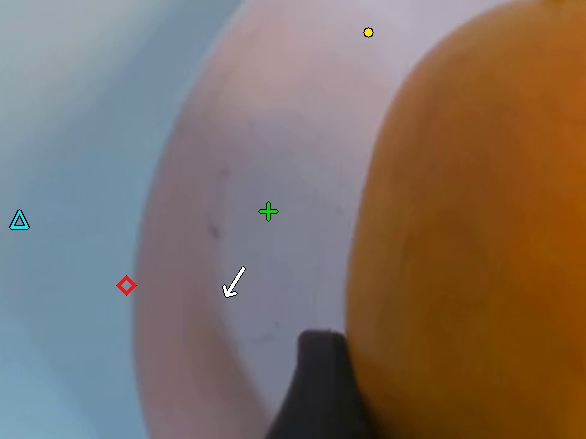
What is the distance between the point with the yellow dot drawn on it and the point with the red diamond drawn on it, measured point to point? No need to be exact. 7 centimeters
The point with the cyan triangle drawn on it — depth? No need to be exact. 16 centimeters
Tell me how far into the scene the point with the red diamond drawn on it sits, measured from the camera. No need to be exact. 16 centimeters
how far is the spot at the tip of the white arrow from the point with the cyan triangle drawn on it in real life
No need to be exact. 5 centimeters
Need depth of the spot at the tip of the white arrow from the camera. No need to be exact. 16 centimeters
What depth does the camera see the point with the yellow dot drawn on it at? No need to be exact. 15 centimeters
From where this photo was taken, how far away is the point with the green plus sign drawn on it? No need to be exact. 16 centimeters
